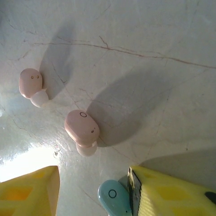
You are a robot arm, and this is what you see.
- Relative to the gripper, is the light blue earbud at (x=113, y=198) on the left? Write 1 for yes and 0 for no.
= 0
